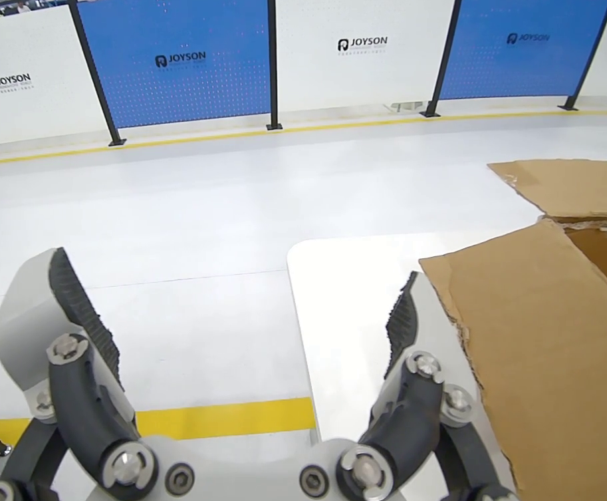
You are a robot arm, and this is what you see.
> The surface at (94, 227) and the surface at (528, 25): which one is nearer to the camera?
surface at (94, 227)
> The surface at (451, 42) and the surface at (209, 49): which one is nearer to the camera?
surface at (209, 49)
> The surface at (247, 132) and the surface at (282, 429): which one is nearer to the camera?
surface at (282, 429)
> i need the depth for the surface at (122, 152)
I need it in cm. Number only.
226
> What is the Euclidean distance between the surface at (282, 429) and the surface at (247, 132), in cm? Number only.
226
